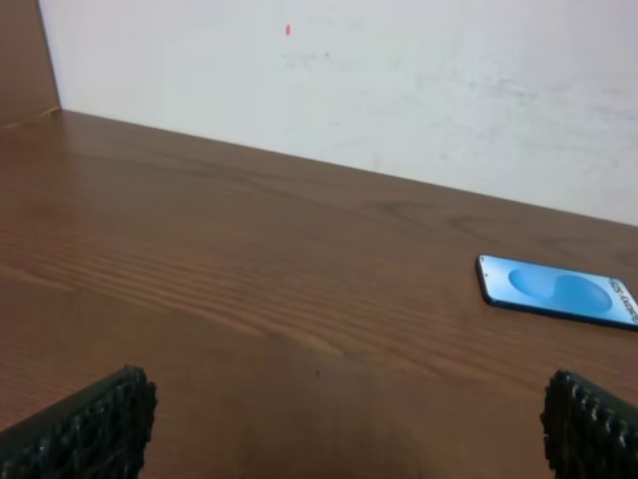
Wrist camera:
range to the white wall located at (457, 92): 53 cm
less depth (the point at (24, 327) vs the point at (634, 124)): The point at (24, 327)
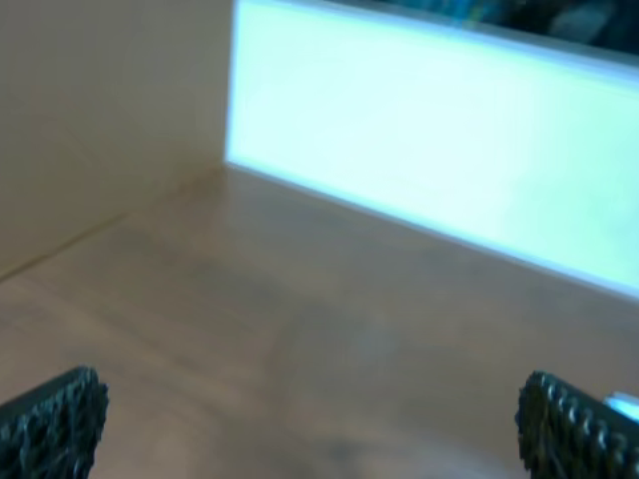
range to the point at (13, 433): 7 cm
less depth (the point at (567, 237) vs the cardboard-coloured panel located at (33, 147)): The cardboard-coloured panel located at (33, 147)
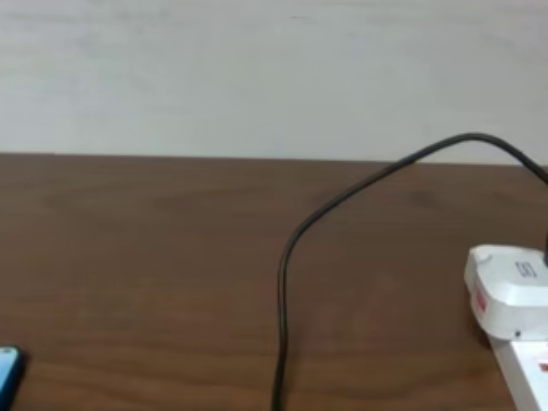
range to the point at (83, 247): 47 cm
